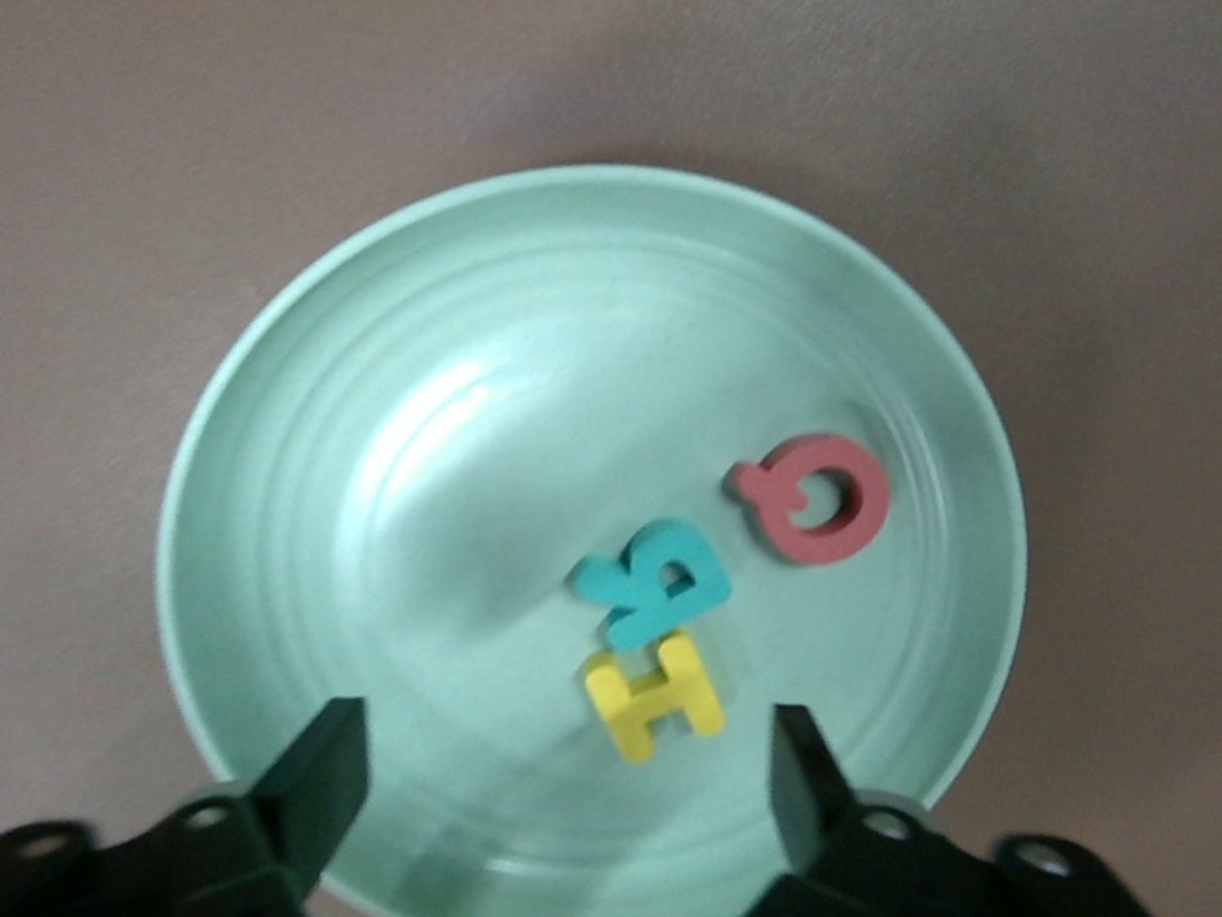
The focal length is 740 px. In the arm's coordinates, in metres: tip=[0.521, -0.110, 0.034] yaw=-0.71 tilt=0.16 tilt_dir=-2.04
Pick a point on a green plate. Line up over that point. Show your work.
Green plate: pixel (527, 367)
Going straight down, the gripper lands at: (573, 664)
Gap right in the picture ≈ -0.008 m
Gap up in the picture ≈ 0.080 m
Picture right, in the arm's axes = (cos(yaw), sin(yaw)) = (cos(-0.71), sin(-0.71)) = (0.758, -0.652)
Picture up, in the arm's axes = (-sin(yaw), cos(yaw)) = (0.652, 0.758)
Move = gap right × picture right + gap up × picture up = -0.008 × (0.758, -0.652) + 0.080 × (0.652, 0.758) = (0.046, 0.066) m
Goal = tip + move = (0.521, -0.110) + (0.046, 0.066) = (0.567, -0.044) m
Distance to move = √(0.046² + 0.066²) = 0.080 m
Lined up already (within 0.02 m)? 0.080 ≥ 0.02, so no
